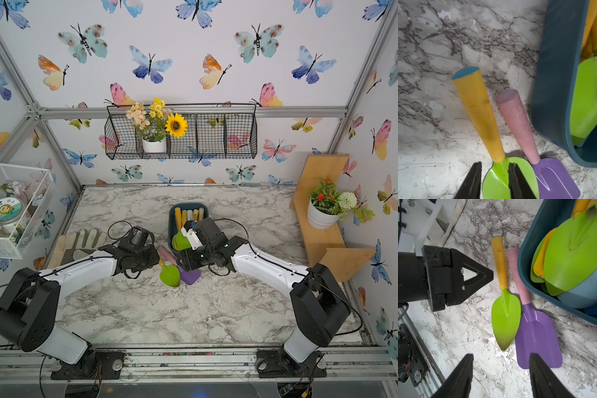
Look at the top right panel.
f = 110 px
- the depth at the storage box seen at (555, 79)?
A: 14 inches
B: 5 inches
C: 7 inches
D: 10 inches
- B
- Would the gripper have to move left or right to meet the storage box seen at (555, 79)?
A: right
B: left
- A
